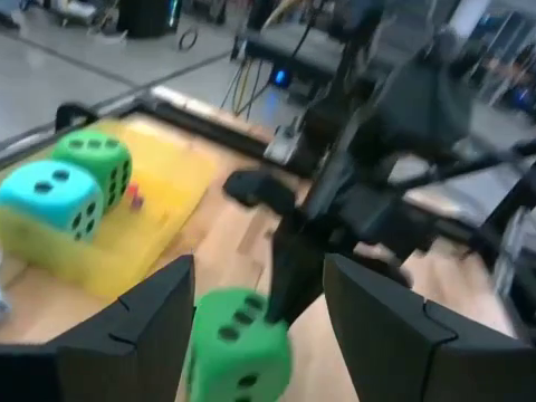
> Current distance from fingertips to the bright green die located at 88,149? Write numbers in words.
Thirty-eight centimetres
